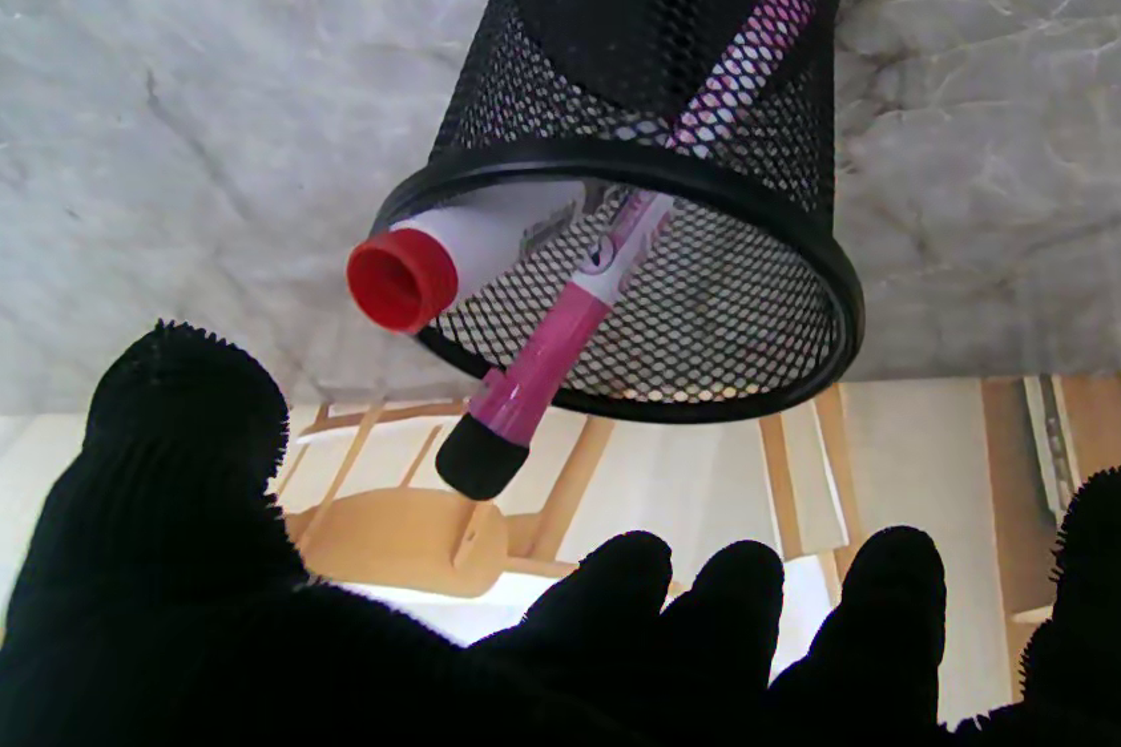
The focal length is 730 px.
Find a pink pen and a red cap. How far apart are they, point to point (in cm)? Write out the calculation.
Pink pen: pixel (487, 447), depth ≈ 15.3 cm
Red cap: pixel (403, 283), depth ≈ 10.4 cm
Difference in the image plane ≈ 3.1 cm
Depth difference = 15.3 − 10.4 = 4.9 cm
Total distance = √(difference in the image plane² + depth difference²) = √(3.1² + 4.9²) = 5.8 cm
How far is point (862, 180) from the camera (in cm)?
23.3
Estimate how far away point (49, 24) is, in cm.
21.9
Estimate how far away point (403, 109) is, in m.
0.232
